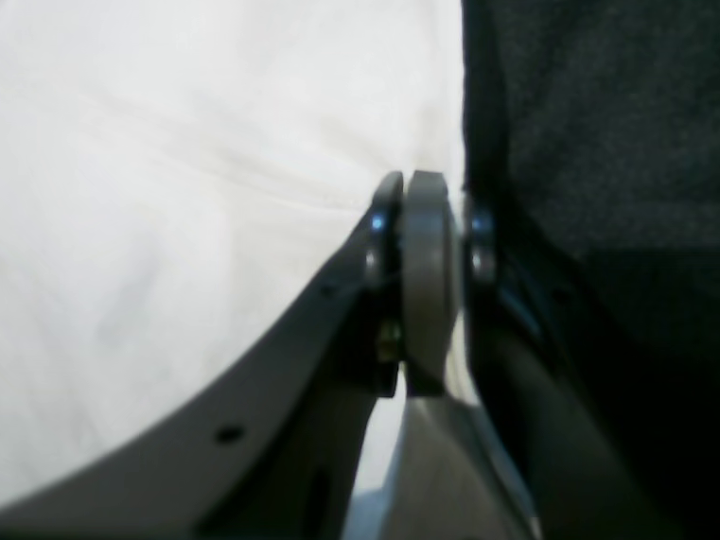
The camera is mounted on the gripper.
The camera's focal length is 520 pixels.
Query: depth from camera for pixel (597, 200)
Result: about 10.3 centimetres
Query: How distant is pixel (252, 331) from pixel (223, 246)?
Result: about 2.5 centimetres
Query: Between pixel (252, 331) and pixel (620, 127), which is at greater depth?
Result: pixel (252, 331)
Query: Of pixel (419, 324) and pixel (124, 30), which sits deeper in the scene?
Result: pixel (124, 30)
Query: Camera-wise, pixel (223, 246) or pixel (443, 304), which is closer?
Result: pixel (443, 304)
Query: How far off is pixel (419, 324) from pixel (124, 30)?
Result: about 12.6 centimetres
Query: What is the distance between pixel (597, 200) and pixel (620, 127), measured point to point?
Result: about 1.5 centimetres
